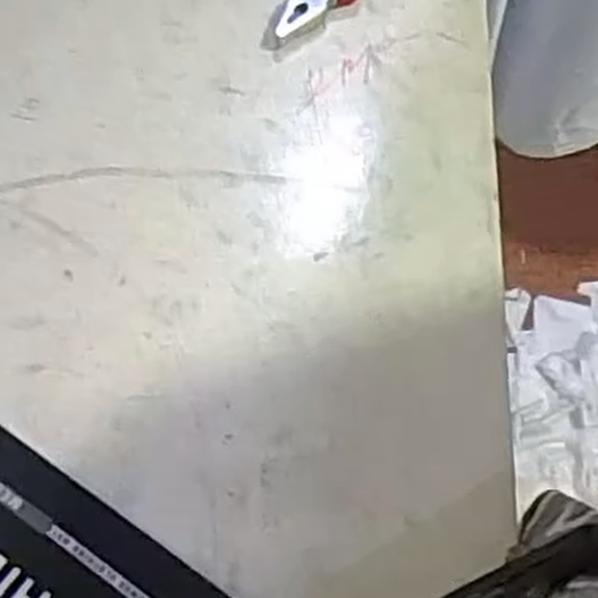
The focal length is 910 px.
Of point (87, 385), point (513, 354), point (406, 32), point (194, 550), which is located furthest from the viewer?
point (513, 354)

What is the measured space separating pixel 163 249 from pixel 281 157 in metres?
0.096

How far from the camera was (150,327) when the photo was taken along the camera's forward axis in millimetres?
518

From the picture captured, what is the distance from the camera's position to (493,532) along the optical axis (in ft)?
1.493

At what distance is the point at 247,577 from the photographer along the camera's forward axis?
0.447 m

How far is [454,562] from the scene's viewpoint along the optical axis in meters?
0.447

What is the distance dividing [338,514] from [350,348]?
0.306 ft

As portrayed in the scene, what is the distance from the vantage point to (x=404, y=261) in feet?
1.749

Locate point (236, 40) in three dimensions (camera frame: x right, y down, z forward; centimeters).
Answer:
(-4.3, -17.7, 62.6)

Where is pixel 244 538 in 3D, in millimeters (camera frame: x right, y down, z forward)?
(-27, 120, 457)

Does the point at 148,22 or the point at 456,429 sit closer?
the point at 456,429

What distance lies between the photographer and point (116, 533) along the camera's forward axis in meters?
0.461

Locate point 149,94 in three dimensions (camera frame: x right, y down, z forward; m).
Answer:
(-0.100, -0.136, 0.608)

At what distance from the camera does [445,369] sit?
0.502m

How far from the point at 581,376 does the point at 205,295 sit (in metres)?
0.988

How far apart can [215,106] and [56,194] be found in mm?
118

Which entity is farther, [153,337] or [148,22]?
[148,22]

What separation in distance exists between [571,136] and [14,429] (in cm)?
75.8

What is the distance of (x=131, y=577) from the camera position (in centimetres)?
45.1

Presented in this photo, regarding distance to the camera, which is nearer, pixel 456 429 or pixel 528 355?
pixel 456 429

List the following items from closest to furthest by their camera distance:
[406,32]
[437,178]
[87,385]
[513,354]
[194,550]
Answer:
1. [194,550]
2. [87,385]
3. [437,178]
4. [406,32]
5. [513,354]

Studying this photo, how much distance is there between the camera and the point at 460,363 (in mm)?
504

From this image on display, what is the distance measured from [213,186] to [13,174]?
130mm
